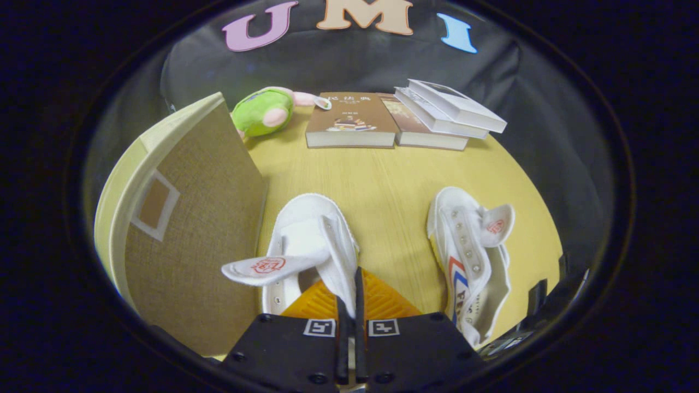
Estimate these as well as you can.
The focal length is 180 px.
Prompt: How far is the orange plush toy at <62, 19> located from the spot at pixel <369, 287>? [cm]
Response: Not in the image

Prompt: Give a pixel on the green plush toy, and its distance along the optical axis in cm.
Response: <262, 111>, 25.2 centimetres

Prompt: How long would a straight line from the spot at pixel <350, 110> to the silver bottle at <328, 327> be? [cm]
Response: No silver bottle in view

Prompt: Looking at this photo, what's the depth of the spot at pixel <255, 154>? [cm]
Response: 30.6 centimetres

